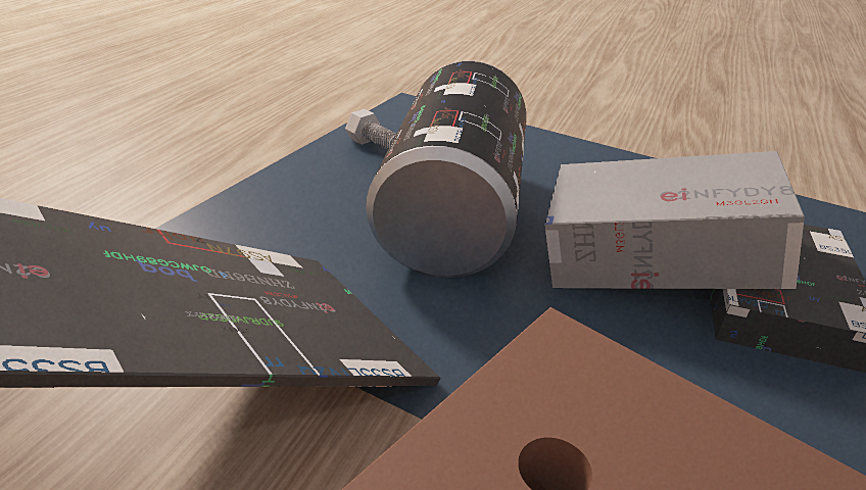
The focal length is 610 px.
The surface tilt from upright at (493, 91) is 65 deg.
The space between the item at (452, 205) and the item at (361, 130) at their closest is 1.4 cm.
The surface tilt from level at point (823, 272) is 0 deg.
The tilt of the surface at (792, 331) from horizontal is 90 deg.
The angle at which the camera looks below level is 34 deg.
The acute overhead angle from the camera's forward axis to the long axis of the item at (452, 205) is 7 deg.
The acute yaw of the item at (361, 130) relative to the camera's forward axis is 46 deg.
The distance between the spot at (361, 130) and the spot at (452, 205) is 15.5 cm.
